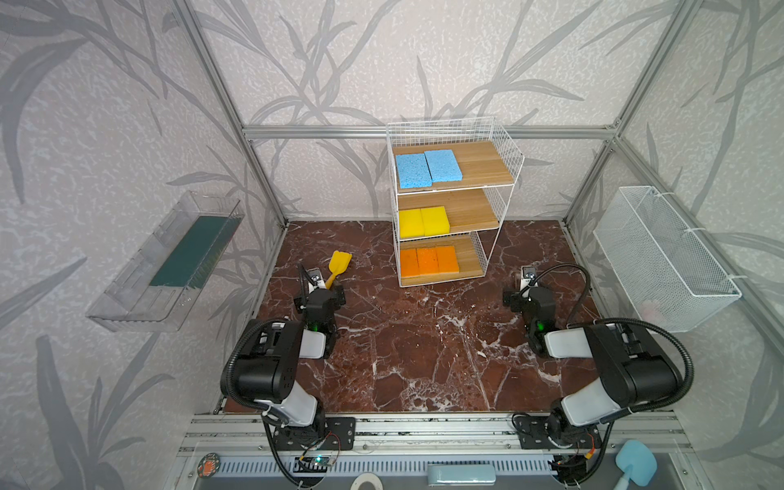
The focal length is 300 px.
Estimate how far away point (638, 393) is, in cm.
45.1
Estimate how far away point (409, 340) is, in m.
0.913
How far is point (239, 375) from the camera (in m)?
0.455
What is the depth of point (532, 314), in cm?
75.5
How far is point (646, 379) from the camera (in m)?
0.453
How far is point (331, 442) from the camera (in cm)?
73.4
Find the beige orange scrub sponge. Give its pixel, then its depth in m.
(413, 261), 1.068 m
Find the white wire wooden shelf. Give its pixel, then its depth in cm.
(453, 180), 74.2 cm
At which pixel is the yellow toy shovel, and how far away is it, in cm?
(339, 262), 109.2 cm
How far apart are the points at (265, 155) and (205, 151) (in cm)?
22.6
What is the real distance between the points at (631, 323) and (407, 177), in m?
0.532
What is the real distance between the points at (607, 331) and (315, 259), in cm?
92.2
